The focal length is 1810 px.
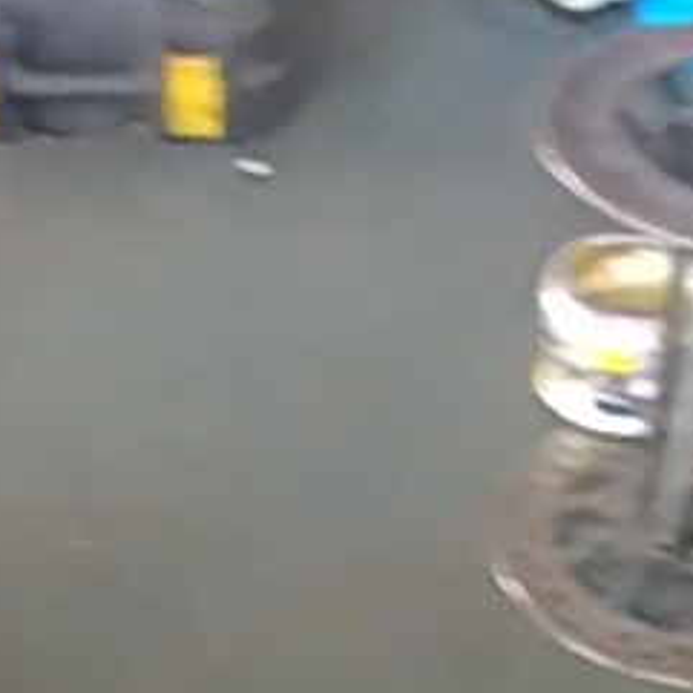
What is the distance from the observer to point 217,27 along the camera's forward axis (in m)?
1.342

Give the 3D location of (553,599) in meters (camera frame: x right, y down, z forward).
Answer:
(0.113, 0.139, 1.009)

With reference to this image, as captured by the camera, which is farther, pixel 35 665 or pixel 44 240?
pixel 44 240

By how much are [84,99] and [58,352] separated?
7.54 inches

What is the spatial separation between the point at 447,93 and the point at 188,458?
0.372m

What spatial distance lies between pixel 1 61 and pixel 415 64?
30.9 cm

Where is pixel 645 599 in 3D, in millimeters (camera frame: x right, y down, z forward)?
(160, 136, 994)

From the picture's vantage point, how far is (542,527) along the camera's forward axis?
3.480 ft

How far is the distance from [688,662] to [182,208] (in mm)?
550

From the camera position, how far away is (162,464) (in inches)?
44.21

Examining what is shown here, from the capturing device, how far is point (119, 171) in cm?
135.1

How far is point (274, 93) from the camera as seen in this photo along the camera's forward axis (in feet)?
4.454

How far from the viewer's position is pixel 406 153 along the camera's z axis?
1.325 m

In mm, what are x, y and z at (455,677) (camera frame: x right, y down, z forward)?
(58, 177, 983)

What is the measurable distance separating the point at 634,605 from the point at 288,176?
0.478 metres

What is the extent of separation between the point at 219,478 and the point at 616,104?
37.3 centimetres

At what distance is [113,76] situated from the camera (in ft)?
4.436

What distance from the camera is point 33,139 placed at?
135.4 centimetres

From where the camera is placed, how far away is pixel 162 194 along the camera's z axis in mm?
1348
